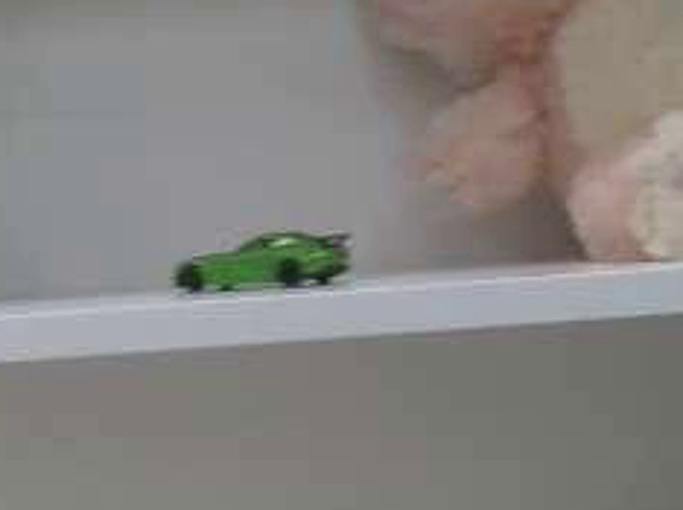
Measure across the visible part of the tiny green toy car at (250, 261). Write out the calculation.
True size ≈ 7.7 cm
Edge pixels: (178, 265), (347, 257)
Apparent size = sqrt((347 - 178)^2 + (265 - 257)^2) = 169 px
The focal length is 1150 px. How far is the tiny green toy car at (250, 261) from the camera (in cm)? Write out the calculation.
Depth = focal length * true size / apparent size = 1150 * 7.7 / 169 = 52.4 cm
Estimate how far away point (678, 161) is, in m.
0.479
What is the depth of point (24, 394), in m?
0.689
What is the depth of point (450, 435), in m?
0.687
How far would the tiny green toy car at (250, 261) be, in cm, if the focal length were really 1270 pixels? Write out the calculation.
Depth = focal length * true size / apparent size = 1270 * 7.7 / 169 = 57.9 cm
